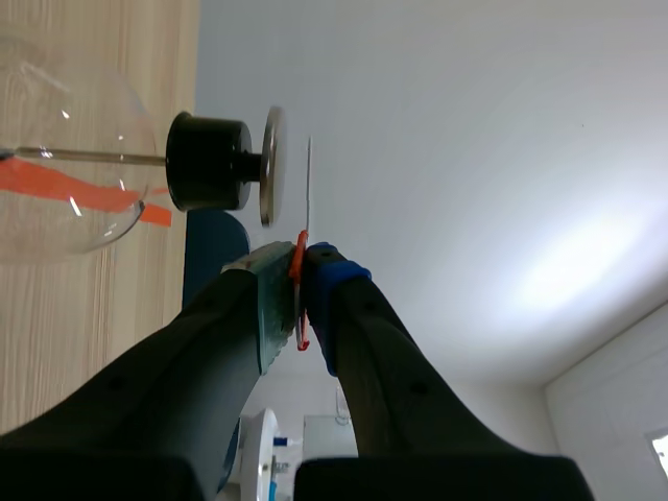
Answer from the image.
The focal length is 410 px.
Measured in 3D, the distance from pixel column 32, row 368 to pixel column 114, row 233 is 0.13 metres.
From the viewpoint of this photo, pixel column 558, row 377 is 2.57 metres away.
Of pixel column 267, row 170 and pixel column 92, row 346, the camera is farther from pixel column 92, row 346.
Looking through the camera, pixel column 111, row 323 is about 0.35 metres away.
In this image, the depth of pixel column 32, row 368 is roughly 0.25 metres.
